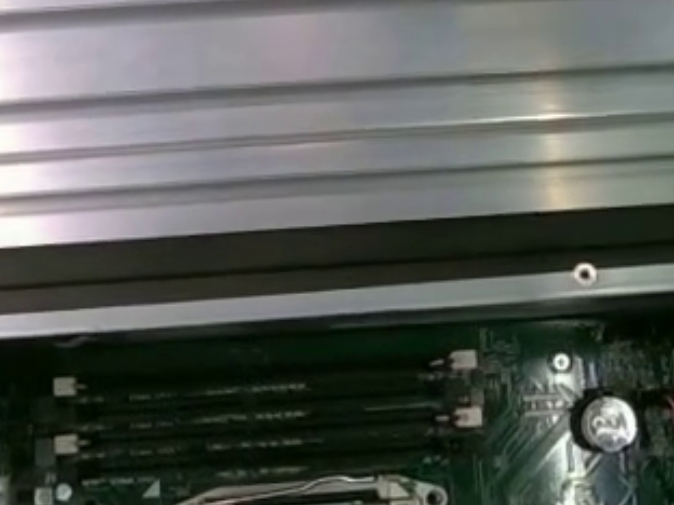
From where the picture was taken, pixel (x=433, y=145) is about 0.37m away.
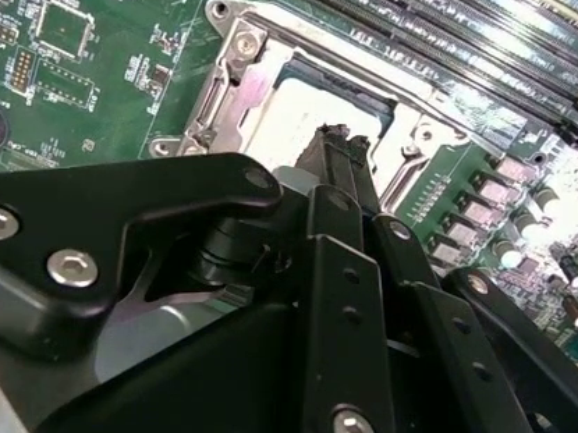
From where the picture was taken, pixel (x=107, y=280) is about 0.07m away.
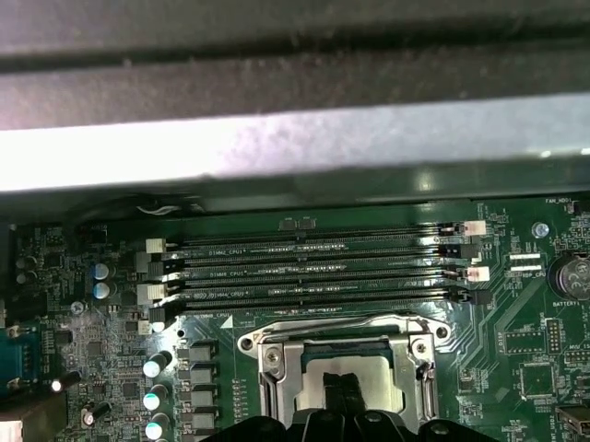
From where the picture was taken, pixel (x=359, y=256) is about 0.18m away.
